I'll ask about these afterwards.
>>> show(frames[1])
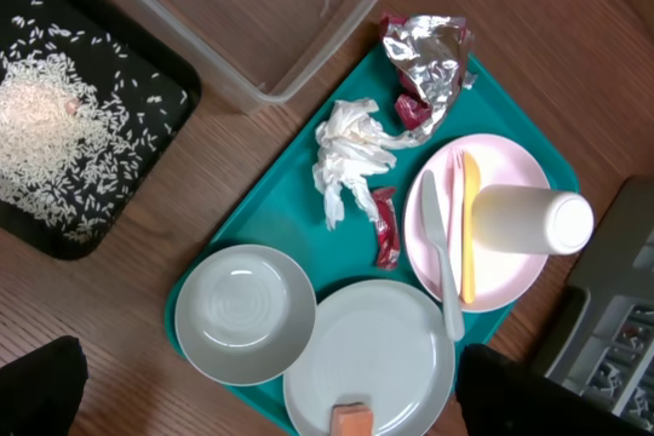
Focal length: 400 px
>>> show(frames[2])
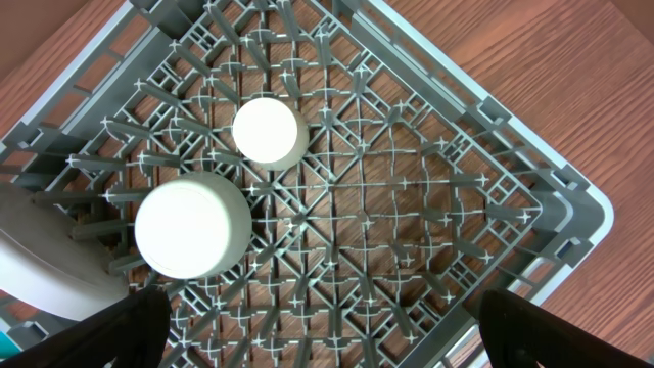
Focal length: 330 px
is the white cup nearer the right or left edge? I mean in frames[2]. left
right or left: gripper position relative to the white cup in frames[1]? left
